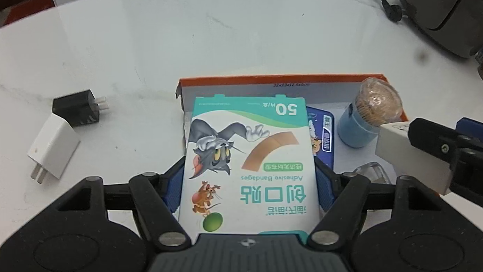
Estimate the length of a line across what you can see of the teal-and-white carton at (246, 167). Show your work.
Physical span ~ 6.3 cm
Edge pixels: (184, 168), (314, 167)
Apparent span = sqrt((314 - 184)**2 + (168 - 167)**2) = 130 px
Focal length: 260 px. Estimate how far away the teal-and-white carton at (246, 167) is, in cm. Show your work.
Depth = focal length * physical span / apparent span = 260 * 6.3 / 130 = 12.6 cm
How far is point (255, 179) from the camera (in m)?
0.118
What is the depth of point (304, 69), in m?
0.318
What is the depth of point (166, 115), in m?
0.250
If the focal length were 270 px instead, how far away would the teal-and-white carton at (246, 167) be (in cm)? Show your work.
Depth = focal length * physical span / apparent span = 270 * 6.3 / 130 = 13.1 cm
